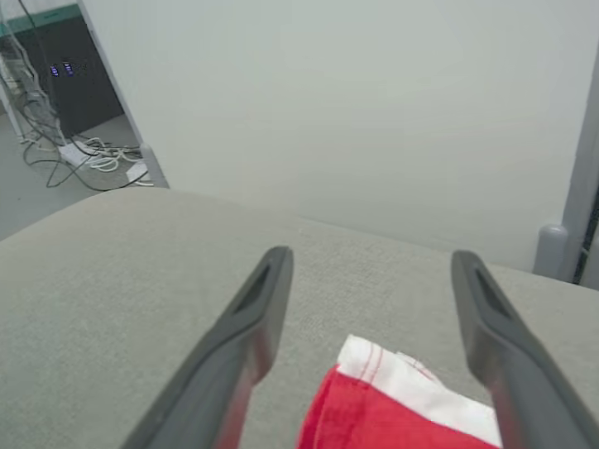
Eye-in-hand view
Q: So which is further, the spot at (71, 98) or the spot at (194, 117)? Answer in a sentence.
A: Measured from the camera, the farther of the spot at (71, 98) and the spot at (194, 117) is the spot at (71, 98).
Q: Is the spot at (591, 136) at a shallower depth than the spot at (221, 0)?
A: yes
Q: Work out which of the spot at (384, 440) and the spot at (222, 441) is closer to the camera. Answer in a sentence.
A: Looking at the spot at (384, 440) and the spot at (222, 441), what sits nearer the lens is the spot at (222, 441).
